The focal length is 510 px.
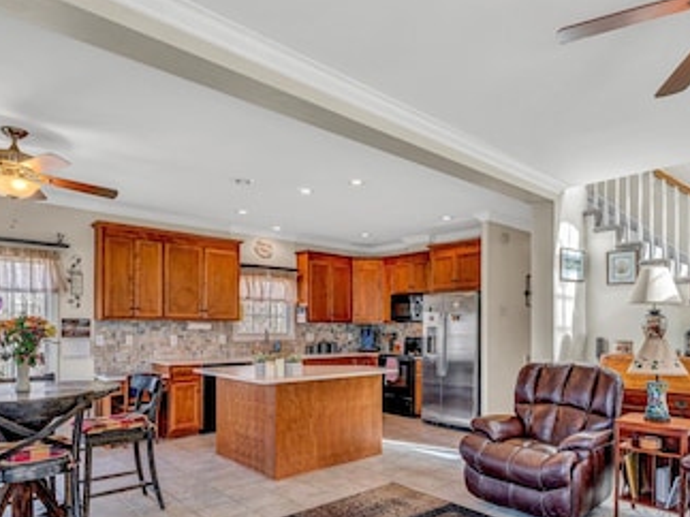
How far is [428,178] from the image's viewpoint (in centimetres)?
482

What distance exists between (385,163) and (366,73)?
1.53 meters

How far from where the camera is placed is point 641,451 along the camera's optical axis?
9.89 feet

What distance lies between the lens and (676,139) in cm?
362

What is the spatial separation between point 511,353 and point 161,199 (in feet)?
14.7

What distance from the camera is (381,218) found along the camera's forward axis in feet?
21.6

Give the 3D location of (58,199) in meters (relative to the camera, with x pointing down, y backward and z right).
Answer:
(-0.54, -6.06, -2.93)

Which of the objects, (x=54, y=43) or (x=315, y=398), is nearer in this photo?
(x=54, y=43)

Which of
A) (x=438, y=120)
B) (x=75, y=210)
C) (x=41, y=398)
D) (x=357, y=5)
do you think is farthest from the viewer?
(x=75, y=210)

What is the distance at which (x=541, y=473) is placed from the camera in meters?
2.95

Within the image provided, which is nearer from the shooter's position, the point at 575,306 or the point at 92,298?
the point at 575,306

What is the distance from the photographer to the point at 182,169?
4952 millimetres

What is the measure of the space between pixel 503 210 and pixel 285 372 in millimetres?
3175

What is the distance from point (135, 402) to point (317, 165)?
244cm

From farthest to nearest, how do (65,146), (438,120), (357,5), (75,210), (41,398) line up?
1. (75,210)
2. (65,146)
3. (438,120)
4. (41,398)
5. (357,5)

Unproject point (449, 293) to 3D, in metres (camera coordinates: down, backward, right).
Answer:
(0.50, -6.68, 1.45)

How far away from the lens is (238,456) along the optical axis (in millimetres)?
4755

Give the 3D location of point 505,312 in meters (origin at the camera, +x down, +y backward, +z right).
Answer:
(0.72, -6.28, 2.10)

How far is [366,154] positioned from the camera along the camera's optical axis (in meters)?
4.28

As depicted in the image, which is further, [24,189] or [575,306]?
[575,306]

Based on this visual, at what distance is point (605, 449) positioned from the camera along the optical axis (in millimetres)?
3142

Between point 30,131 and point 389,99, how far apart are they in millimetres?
2655

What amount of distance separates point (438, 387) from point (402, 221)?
226cm
